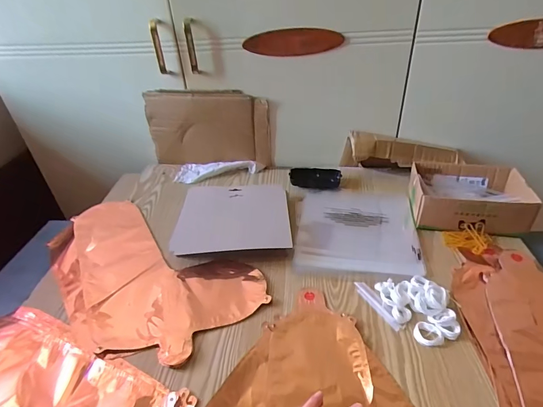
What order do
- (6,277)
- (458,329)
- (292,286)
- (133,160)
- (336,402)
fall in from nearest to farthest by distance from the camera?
(336,402) < (458,329) < (292,286) < (6,277) < (133,160)

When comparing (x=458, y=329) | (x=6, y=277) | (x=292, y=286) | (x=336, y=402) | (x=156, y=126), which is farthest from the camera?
(x=156, y=126)

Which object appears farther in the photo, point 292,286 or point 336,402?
point 292,286

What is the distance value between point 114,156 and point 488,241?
51.39 inches

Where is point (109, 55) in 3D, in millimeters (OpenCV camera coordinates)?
(-590, -540, 1244)

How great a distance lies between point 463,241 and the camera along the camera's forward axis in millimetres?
577

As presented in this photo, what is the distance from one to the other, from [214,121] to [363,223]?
0.416 meters

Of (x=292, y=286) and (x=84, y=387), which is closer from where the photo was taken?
(x=84, y=387)

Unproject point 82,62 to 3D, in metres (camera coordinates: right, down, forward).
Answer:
(-0.646, -0.481, 1.166)

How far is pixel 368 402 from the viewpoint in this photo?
38.5 centimetres

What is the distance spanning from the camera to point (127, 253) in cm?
61.4

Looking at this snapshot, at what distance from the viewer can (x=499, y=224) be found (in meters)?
0.579

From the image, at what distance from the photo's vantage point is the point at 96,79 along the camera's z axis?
3.967 feet

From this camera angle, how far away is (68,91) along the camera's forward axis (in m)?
1.131

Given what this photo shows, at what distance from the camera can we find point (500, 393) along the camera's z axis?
0.385 meters

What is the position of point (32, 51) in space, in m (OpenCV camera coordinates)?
(-0.705, -0.448, 1.006)

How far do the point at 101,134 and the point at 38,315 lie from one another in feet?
3.104

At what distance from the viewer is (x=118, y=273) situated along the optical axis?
0.574 m

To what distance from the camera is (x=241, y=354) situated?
0.441m

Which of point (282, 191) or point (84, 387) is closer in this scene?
point (84, 387)

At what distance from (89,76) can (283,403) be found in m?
1.226

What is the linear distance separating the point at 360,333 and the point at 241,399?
0.173m

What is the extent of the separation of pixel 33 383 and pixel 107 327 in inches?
3.94
